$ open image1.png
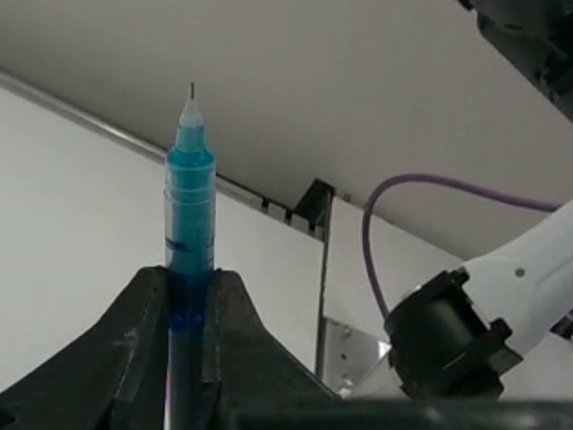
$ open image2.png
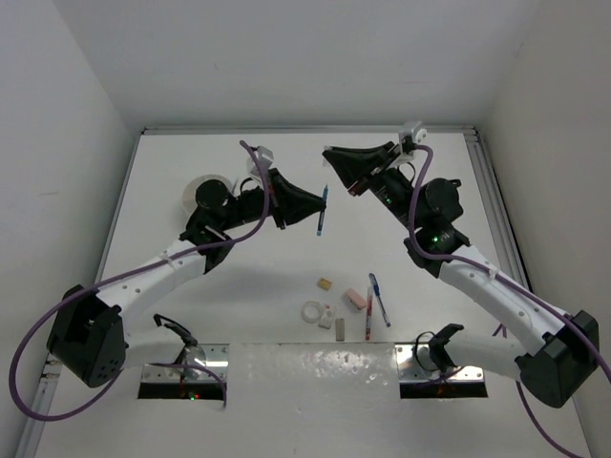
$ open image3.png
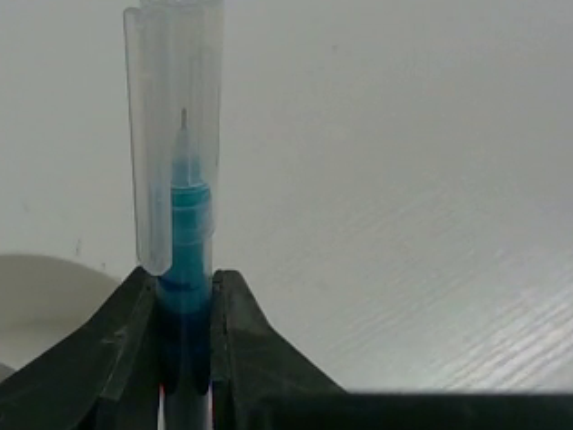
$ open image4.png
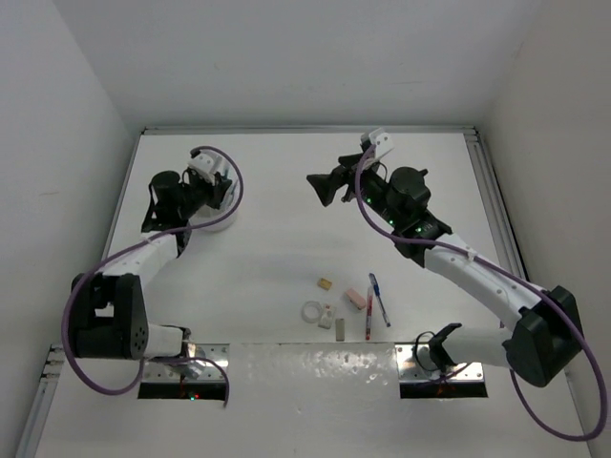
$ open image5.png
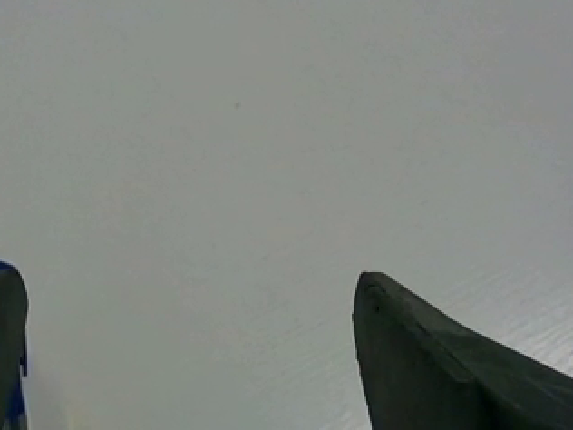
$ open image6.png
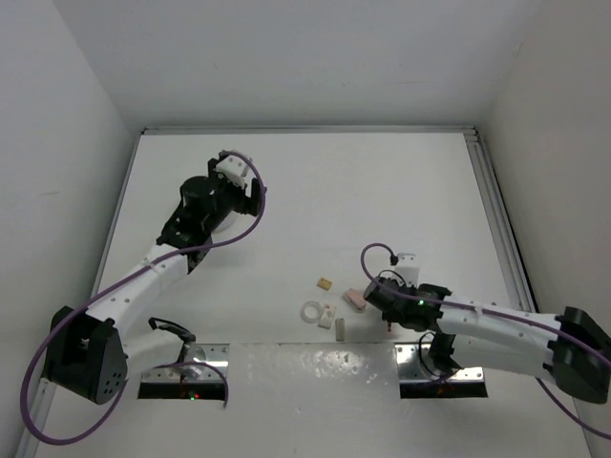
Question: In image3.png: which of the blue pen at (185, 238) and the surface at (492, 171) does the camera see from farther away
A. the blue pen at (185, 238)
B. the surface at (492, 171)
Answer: B. the surface at (492, 171)

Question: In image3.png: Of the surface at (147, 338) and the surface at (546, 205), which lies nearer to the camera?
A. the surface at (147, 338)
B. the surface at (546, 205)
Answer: A. the surface at (147, 338)

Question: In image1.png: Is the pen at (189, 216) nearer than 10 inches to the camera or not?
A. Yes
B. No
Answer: A. Yes

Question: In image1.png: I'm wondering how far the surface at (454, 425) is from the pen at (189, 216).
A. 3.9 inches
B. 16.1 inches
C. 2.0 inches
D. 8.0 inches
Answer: A. 3.9 inches

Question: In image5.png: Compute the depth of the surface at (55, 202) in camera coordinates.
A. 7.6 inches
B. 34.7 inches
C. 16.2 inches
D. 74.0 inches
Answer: C. 16.2 inches

